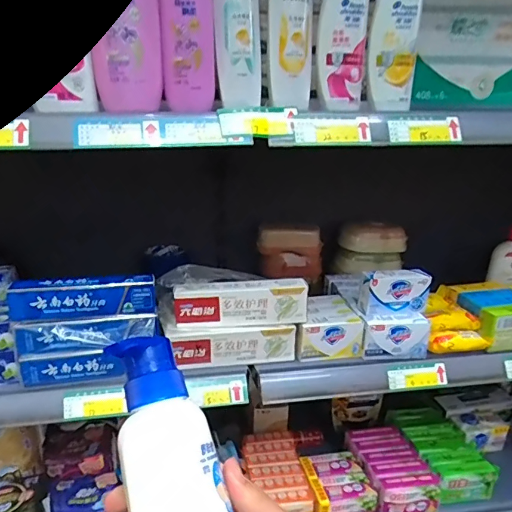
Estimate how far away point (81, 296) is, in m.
0.584
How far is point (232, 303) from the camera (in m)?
0.638
